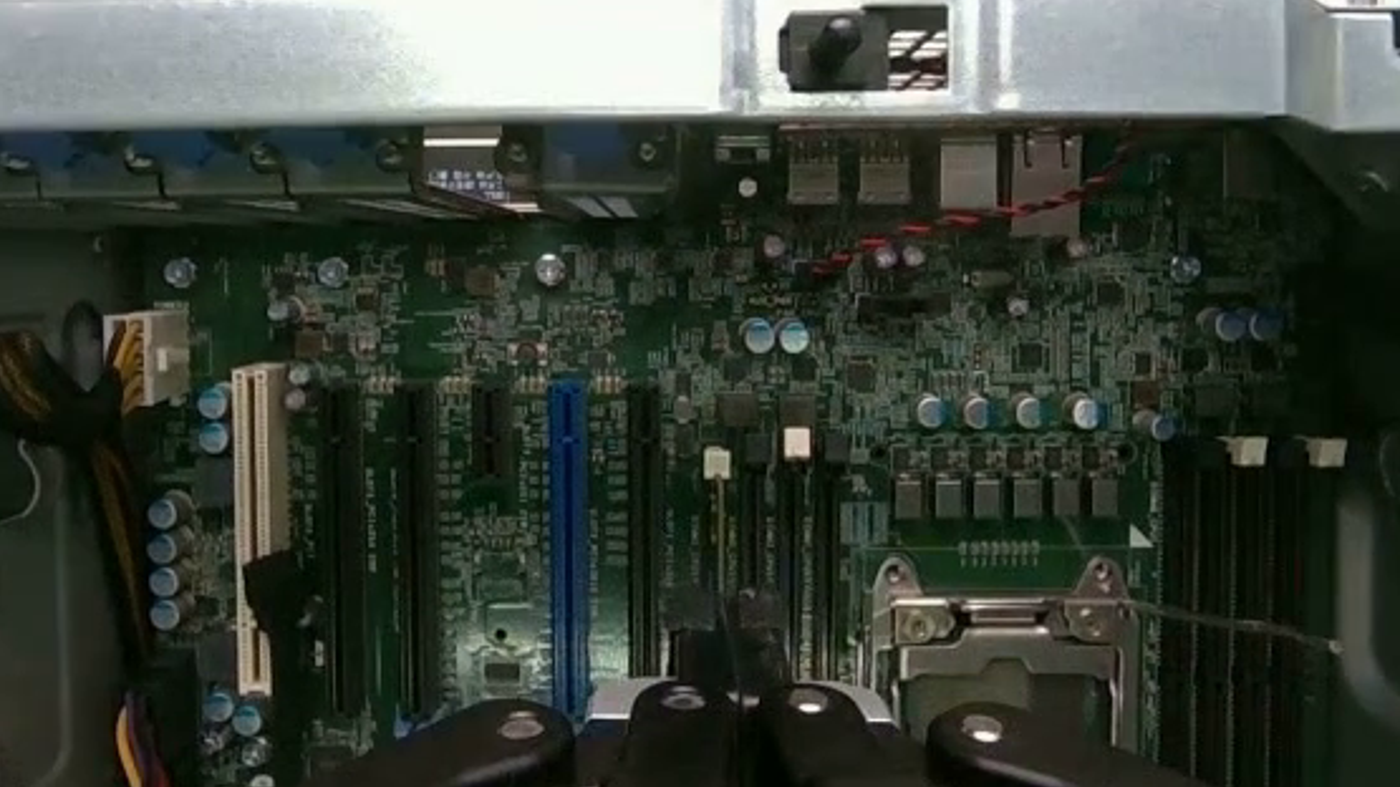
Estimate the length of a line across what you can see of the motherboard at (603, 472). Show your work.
Real span ≈ 30.3 cm
Edges: (154, 477), (1271, 467)
Span in the image = sqrt((1271 - 154)^2 + (477 - 467)^2) = 1117 px
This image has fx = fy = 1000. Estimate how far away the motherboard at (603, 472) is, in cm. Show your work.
Depth = focal length * real span / span in the image = 1000 * 30.3 / 1117 = 27.1 cm
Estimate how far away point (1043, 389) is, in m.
0.268
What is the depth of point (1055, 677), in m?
0.268
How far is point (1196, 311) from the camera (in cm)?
26.8
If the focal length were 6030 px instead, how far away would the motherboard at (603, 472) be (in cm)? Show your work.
Depth = focal length * real span / span in the image = 6030 * 30.3 / 1117 = 163.6 cm
